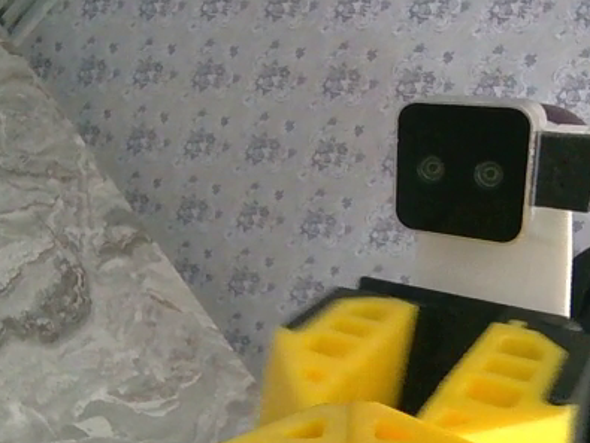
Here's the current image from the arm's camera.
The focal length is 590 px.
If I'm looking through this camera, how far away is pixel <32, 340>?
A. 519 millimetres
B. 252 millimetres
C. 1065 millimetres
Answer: A
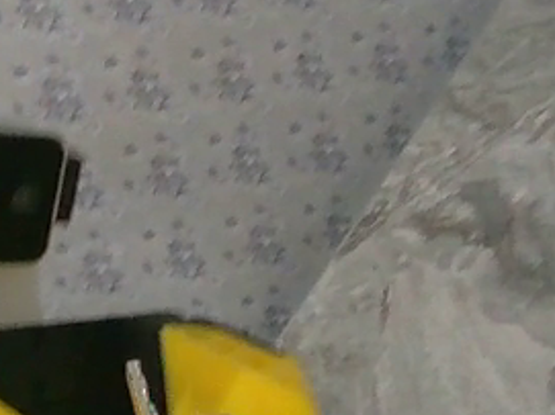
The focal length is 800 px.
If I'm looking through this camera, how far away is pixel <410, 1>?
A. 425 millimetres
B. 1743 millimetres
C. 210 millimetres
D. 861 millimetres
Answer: D
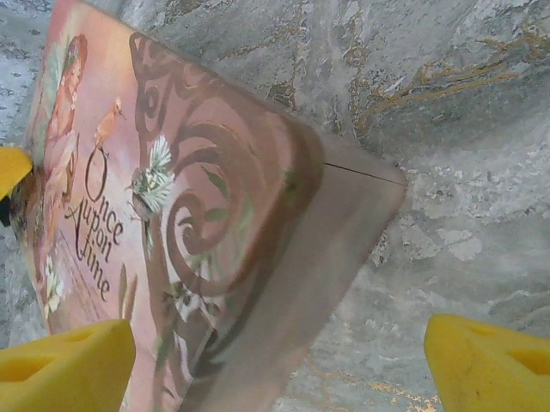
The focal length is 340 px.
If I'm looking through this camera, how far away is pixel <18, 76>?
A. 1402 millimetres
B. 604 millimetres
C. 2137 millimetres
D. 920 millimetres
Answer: B
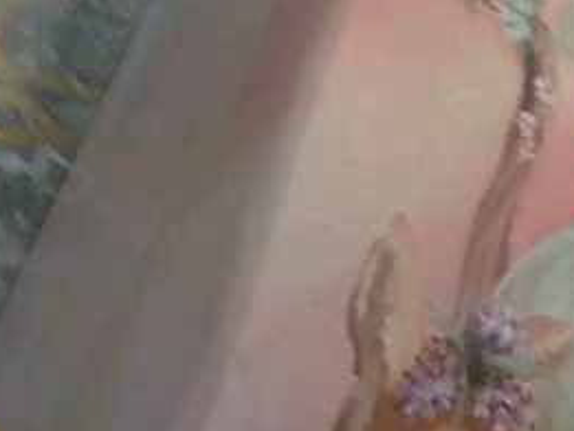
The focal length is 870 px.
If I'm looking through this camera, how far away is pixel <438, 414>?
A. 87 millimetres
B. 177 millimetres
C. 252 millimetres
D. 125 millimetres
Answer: A
